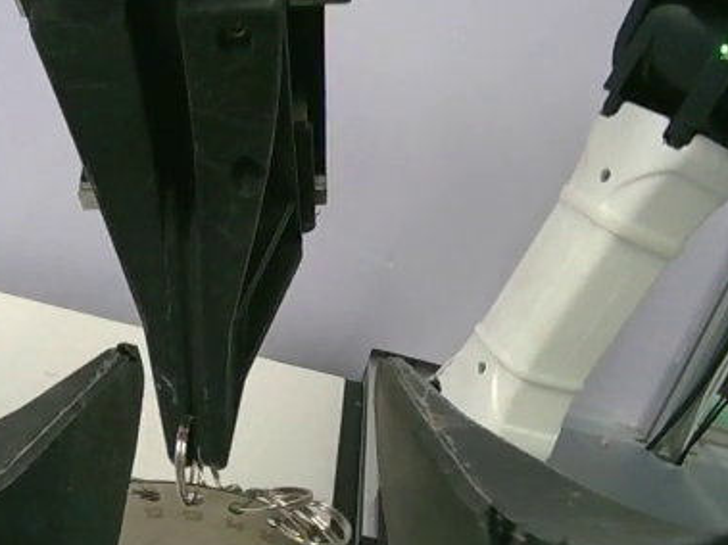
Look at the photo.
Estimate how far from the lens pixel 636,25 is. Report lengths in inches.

I'd say 15.2 in.

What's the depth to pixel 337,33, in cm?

I'd estimate 65.8 cm.

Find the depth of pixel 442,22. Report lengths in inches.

The depth is 25.8 in.

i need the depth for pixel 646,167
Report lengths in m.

I'd say 0.373 m.

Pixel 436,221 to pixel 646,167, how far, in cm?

Best guess: 36.1 cm.

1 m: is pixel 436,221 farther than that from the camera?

nope

